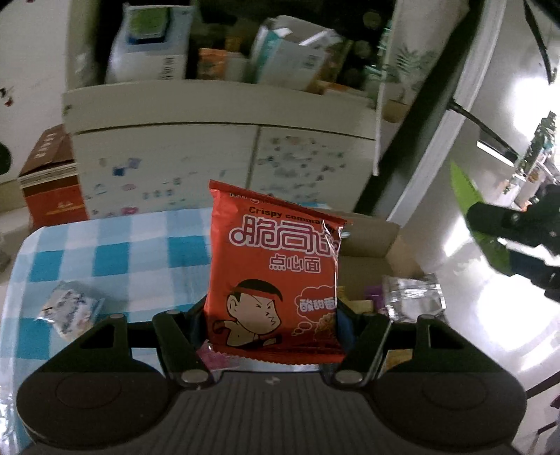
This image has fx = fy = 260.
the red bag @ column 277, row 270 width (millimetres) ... 65
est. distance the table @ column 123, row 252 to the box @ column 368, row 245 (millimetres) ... 359
